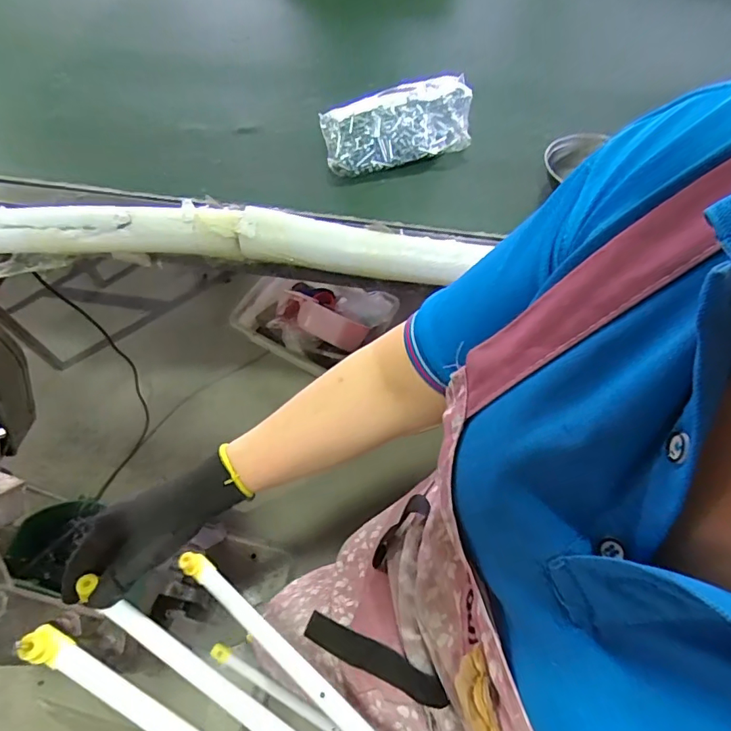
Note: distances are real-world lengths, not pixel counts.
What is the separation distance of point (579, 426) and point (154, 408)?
1723 millimetres

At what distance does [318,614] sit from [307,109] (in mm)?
954

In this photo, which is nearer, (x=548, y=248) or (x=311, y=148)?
(x=548, y=248)

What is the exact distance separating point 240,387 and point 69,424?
1.821 feet

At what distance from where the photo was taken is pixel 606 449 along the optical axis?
201 mm

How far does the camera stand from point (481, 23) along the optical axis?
111.1 centimetres

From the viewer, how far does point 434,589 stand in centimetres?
38.0

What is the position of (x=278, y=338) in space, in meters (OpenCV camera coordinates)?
(-0.315, -0.096, 1.800)

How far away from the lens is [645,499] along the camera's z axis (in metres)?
0.19

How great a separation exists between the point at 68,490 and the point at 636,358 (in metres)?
1.72

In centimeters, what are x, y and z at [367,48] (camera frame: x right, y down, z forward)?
(0.4, -71.4, 112.0)

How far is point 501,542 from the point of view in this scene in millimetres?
219

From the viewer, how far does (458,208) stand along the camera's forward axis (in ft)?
2.76

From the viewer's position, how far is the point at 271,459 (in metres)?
0.40

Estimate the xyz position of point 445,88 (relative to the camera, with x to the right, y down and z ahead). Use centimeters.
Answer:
(14.4, -49.8, 89.5)

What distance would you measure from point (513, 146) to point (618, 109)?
27.6 cm

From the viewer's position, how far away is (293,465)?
1.346 ft

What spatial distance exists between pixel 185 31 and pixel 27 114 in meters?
0.42

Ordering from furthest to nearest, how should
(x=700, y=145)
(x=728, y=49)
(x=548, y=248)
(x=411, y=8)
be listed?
(x=411, y=8) → (x=728, y=49) → (x=548, y=248) → (x=700, y=145)

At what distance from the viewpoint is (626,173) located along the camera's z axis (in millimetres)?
238

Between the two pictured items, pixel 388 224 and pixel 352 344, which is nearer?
pixel 388 224

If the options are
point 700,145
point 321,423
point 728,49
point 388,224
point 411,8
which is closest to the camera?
point 700,145
